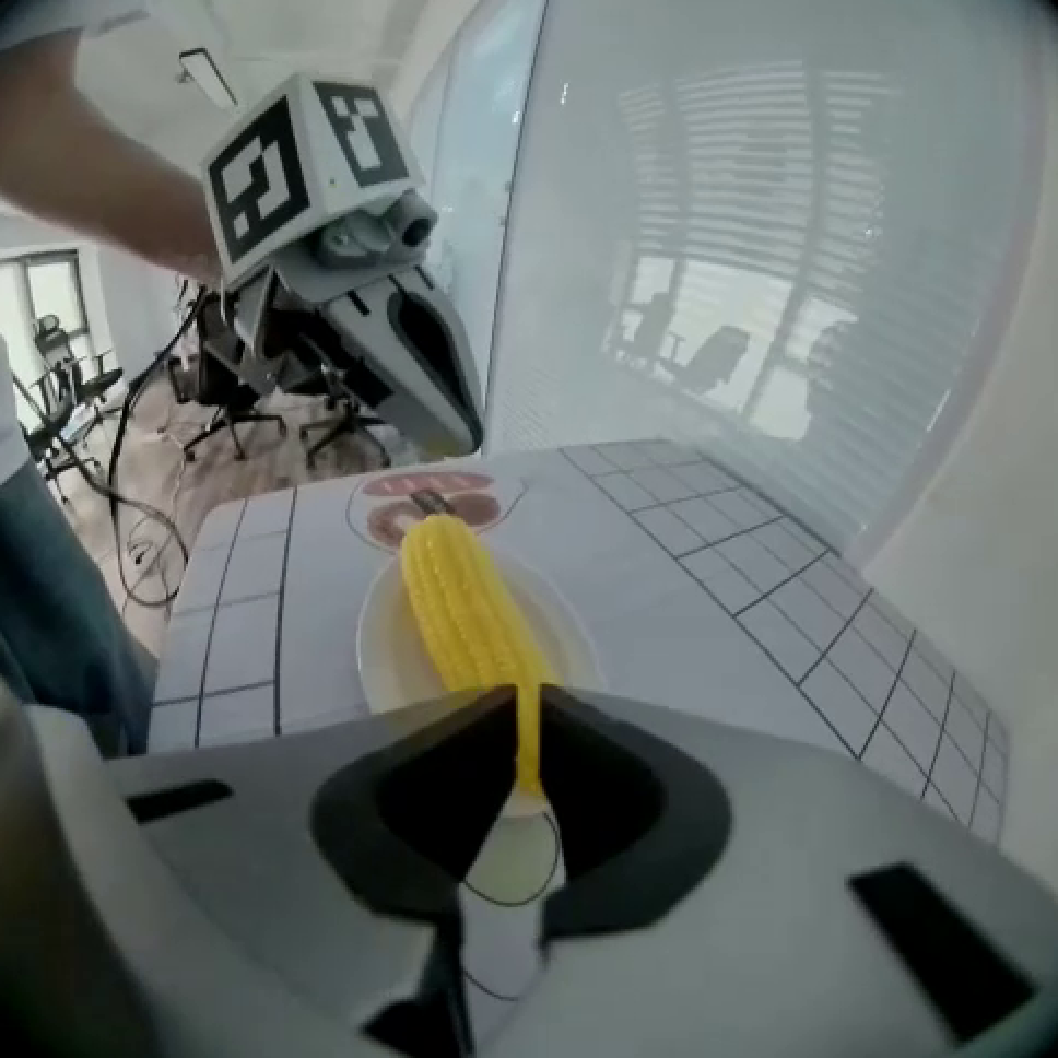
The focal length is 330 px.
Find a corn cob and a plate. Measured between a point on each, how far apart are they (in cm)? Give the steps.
Corn cob: at (477, 639), depth ≈ 13.6 cm
Plate: at (394, 667), depth ≈ 15.6 cm
Gap across the image ≈ 5.3 cm
Depth gap = 15.6 - 13.6 = 2.0 cm
Straight-line distance = sqrt(gap across the image^2 + depth gap^2) = sqrt(5.3^2 + 2.0^2) = 5.7 cm
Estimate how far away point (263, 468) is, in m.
1.37
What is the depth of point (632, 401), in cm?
57.1
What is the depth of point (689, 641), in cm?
19.9
